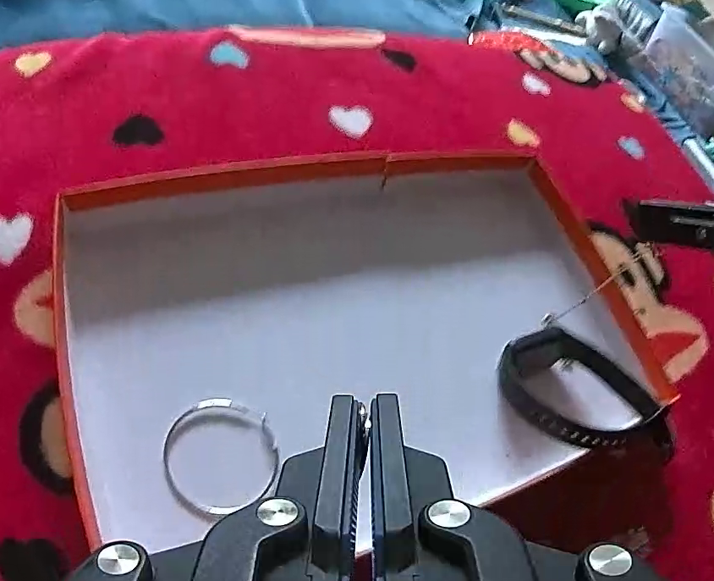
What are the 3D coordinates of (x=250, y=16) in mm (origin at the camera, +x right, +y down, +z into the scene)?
(-229, -577, 978)

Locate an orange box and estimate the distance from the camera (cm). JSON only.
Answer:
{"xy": [283, 174], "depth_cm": 27.1}

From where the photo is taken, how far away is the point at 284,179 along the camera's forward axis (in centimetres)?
27.3

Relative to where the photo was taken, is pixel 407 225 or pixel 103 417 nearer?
pixel 103 417

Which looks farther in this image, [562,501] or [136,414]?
[562,501]

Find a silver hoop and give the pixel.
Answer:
[222,456]

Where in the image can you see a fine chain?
[590, 296]

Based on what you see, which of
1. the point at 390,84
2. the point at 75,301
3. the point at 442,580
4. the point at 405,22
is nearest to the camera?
the point at 442,580

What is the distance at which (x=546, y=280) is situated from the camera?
310mm

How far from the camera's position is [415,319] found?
0.270 m

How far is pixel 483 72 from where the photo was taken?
0.442 meters

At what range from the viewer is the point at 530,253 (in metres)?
0.318

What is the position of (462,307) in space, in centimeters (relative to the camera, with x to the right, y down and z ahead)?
(5.8, 1.0, 28.1)

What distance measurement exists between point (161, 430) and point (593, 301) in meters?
0.259

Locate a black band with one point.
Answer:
[577,434]

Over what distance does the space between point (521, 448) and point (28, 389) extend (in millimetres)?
238

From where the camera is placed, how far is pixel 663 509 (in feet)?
0.808

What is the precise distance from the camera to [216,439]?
0.690 feet

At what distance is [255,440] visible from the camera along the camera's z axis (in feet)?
0.706

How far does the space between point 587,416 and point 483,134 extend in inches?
8.99

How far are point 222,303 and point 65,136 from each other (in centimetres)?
15.4
